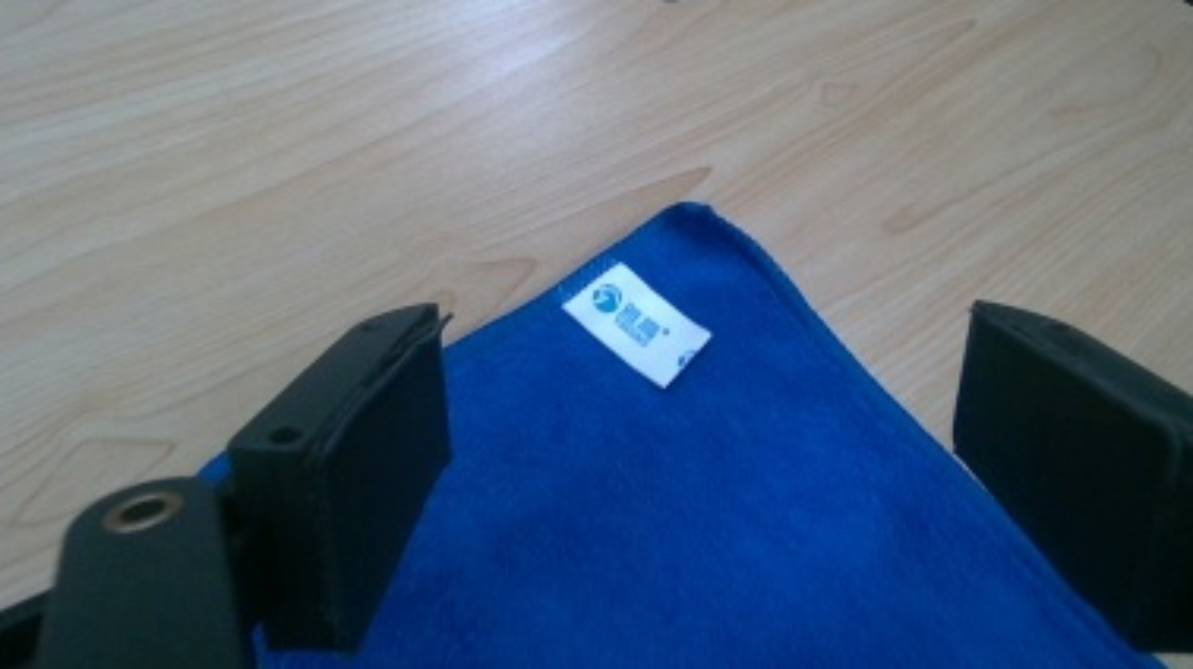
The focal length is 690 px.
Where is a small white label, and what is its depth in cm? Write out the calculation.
Location: (626, 313)
Opposite edges: (589, 285), (686, 362)
Apparent size = √((686 − 589)² + (362 − 285)²) = 124 px
True size ≈ 3.3 cm
Depth = focal length × true size ÷ apparent size = 690 × 3.3 ÷ 124 = 18.4 cm
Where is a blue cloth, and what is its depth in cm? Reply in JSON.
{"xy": [724, 528], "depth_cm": 16.3}
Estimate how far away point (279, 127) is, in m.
0.21
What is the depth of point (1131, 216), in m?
0.26
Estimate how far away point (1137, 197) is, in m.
0.26
